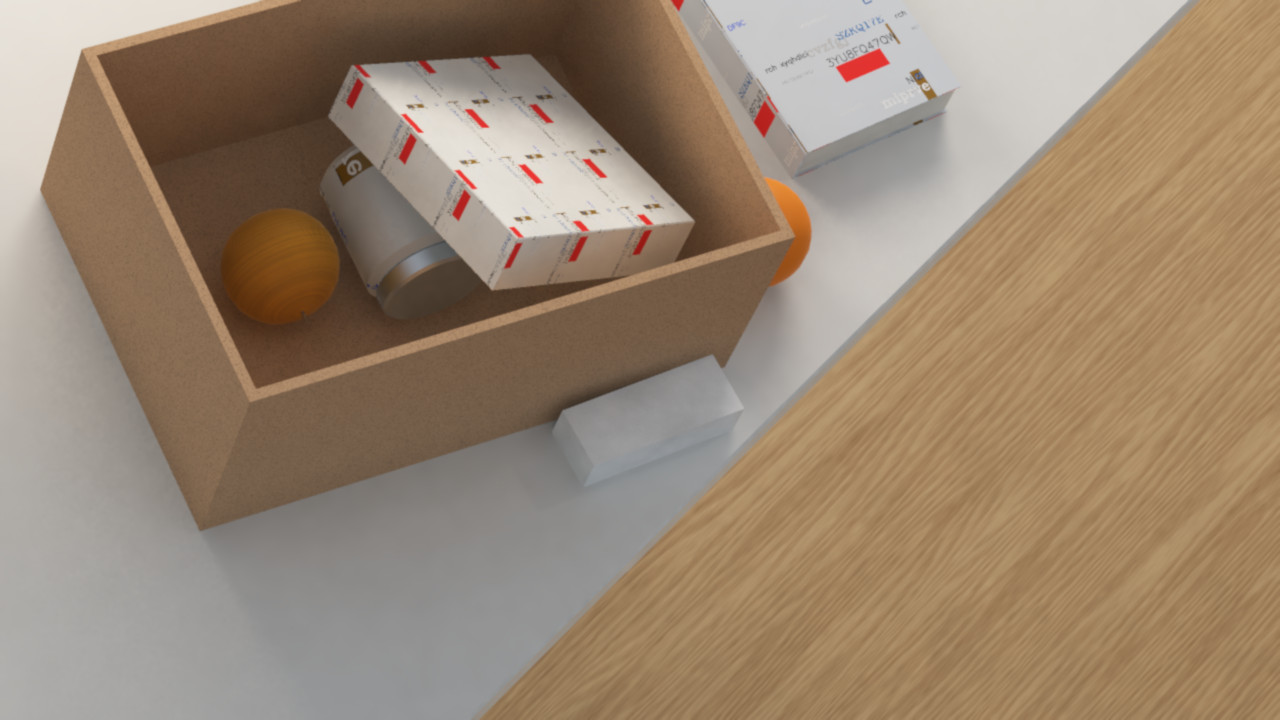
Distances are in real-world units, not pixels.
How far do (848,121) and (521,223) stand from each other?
1.158 feet

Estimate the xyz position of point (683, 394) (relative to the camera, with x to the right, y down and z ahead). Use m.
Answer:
(0.028, 0.022, 3.379)

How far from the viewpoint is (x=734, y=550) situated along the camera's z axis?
4.181m

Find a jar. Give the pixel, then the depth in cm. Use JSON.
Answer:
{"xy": [392, 241], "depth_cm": 332.8}

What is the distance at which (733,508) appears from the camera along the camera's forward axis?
4.199m

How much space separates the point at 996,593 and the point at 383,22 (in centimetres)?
105.3

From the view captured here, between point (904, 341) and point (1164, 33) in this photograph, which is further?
point (904, 341)

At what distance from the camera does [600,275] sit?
3309 millimetres

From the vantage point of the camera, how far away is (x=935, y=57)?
139.96 inches

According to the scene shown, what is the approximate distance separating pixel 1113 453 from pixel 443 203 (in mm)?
1182

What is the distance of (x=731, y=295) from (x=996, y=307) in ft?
3.470

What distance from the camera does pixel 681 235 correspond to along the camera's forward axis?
10.951 feet

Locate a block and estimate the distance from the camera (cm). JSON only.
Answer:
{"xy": [647, 420], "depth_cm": 336.2}

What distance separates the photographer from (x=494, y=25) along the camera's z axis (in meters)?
3.438

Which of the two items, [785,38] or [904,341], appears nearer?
[785,38]

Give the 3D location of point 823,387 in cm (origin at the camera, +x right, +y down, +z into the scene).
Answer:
(15.0, 2.2, 427.7)

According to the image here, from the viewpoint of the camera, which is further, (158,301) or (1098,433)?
(1098,433)

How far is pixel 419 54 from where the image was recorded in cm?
342.6

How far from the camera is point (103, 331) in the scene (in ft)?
10.920
